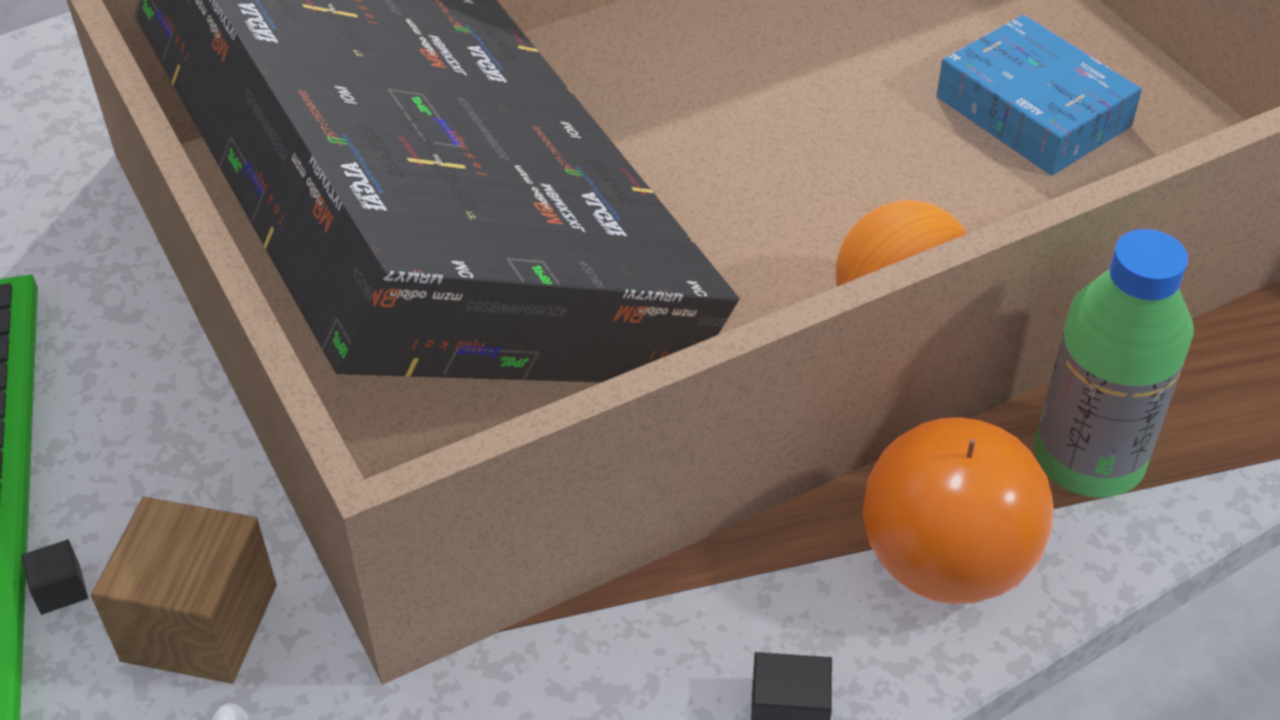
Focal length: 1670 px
Weighing the cube seen at 54,577 against the point at 973,135 for camera distance, the nearer is the cube seen at 54,577.
Looking at the point at 354,2 and the bottle seen at 1116,369, the one further back is the point at 354,2.
Out of the block seen at 791,687 and the box seen at 1038,94, closest to the camera is the block.
As the crow flies, the bottle seen at 1116,369 to the block seen at 791,687 is 19.7 cm.
Measured from the camera, the point at 1043,436 is 79.0 cm away.
The range from the camera to the point at 1074,662 is 74.7 cm.
